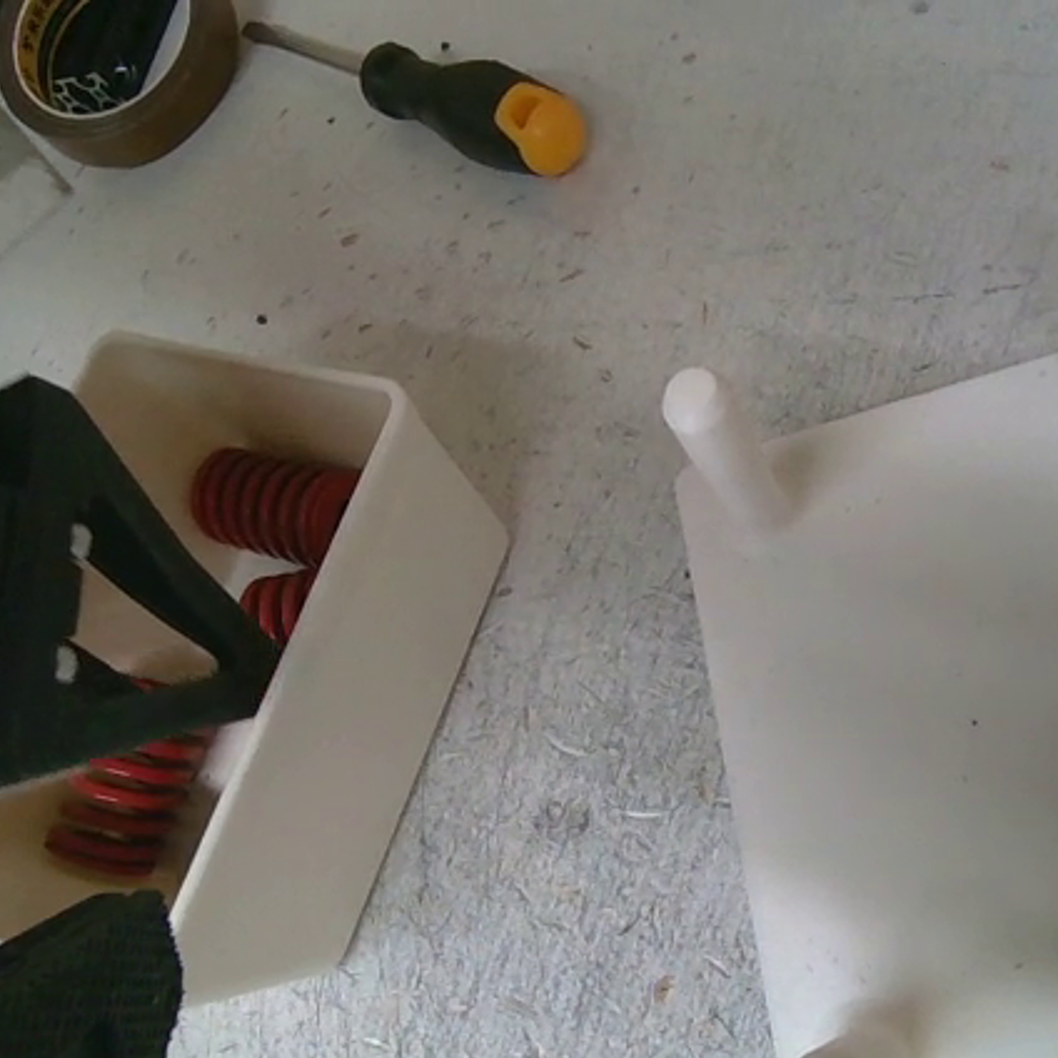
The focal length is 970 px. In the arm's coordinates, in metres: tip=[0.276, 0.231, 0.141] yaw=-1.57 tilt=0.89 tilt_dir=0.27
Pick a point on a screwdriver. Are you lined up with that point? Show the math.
Screwdriver: at (490, 111)
Spot straight below the gripper: (804, 956)
Offset right in the image ~ -0.073 m
Offset up in the image ~ 0.242 m
Image right, in the arm's axes = (cos(yaw), sin(yaw)) = (cos(-1.57), sin(-1.57)) = (0.001, -1.000)
Image up, in the arm's axes = (-sin(yaw), cos(yaw)) = (1.000, 0.001)
Move = offset right * image right + offset up * image up = -0.073 * (0.001, -1.000) + 0.242 * (1.000, 0.001) = (0.242, 0.073) m
Goal = tip + move = (0.276, 0.231) + (0.242, 0.073) = (0.518, 0.304) m
Distance to move = sqrt(0.242**2 + 0.073**2) = 0.253 m
Lined up (within 0.02 m)? 0.253 >= 0.02, so no
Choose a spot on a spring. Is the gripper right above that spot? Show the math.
Spring: at (268, 505)
Spot straight below the gripper: (804, 956)
Offset right in the image ~ -0.134 m
Offset up in the image ~ 0.117 m
Image right, in the arm's axes = (cos(yaw), sin(yaw)) = (cos(-1.57), sin(-1.57)) = (0.001, -1.000)
Image up, in the arm's axes = (-sin(yaw), cos(yaw)) = (1.000, 0.001)
Move = offset right * image right + offset up * image up = -0.134 * (0.001, -1.000) + 0.117 * (1.000, 0.001) = (0.117, 0.134) m
Goal = tip + move = (0.276, 0.231) + (0.117, 0.134) = (0.393, 0.365) m
Distance to move = sqrt(0.117**2 + 0.134**2) = 0.178 m
Lined up (within 0.02 m)? 0.178 >= 0.02, so no
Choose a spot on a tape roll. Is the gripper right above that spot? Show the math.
Tape roll: at (140, 131)
Spot straight below the gripper: (804, 956)
Offset right in the image ~ -0.236 m
Offset up in the image ~ 0.308 m
Image right, in the arm's axes = (cos(yaw), sin(yaw)) = (cos(-1.57), sin(-1.57)) = (0.001, -1.000)
Image up, in the arm's axes = (-sin(yaw), cos(yaw)) = (1.000, 0.001)
Move = offset right * image right + offset up * image up = -0.236 * (0.001, -1.000) + 0.308 * (1.000, 0.001) = (0.308, 0.236) m
Goal = tip + move = (0.276, 0.231) + (0.308, 0.236) = (0.584, 0.467) m
Distance to move = sqrt(0.308**2 + 0.236**2) = 0.388 m
Lined up (within 0.02 m)? 0.388 >= 0.02, so no
